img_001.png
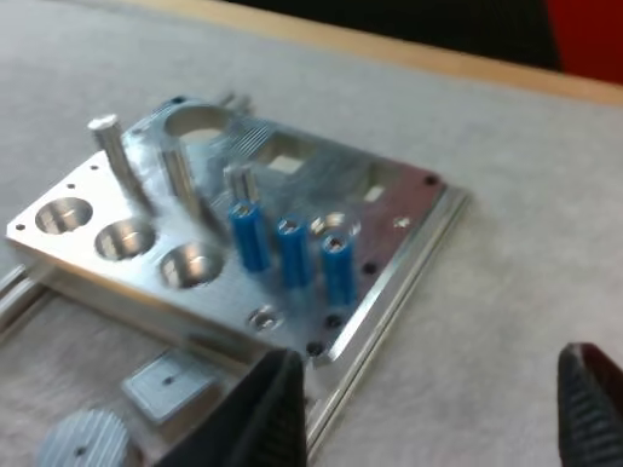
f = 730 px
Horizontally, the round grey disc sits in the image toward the left.
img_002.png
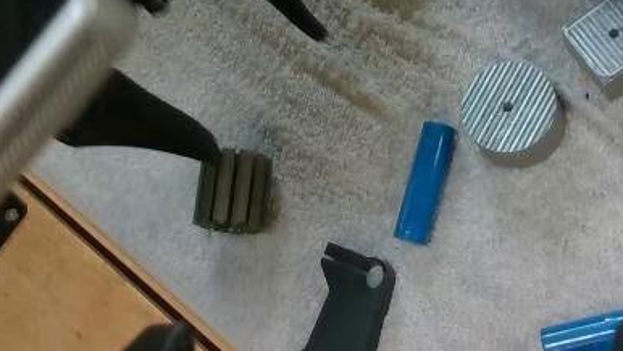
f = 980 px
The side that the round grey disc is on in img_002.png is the right.
